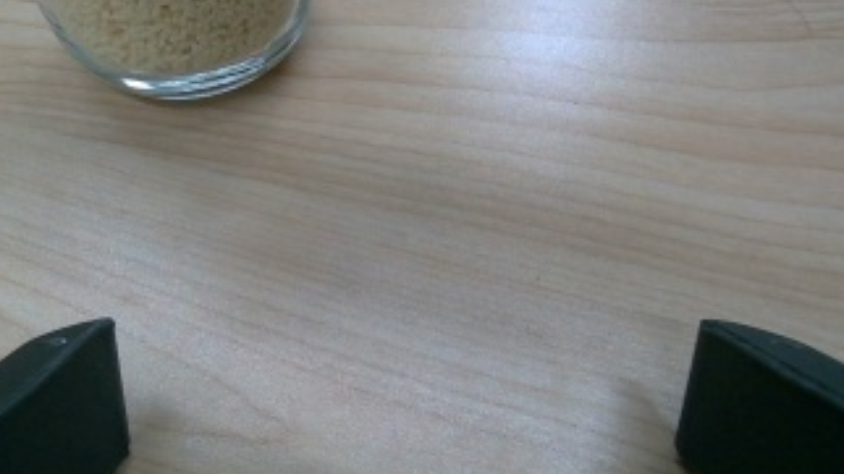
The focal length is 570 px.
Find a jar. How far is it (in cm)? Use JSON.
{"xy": [179, 43], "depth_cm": 11.1}
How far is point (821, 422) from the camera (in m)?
0.062
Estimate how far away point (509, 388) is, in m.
0.100
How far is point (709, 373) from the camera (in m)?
0.077
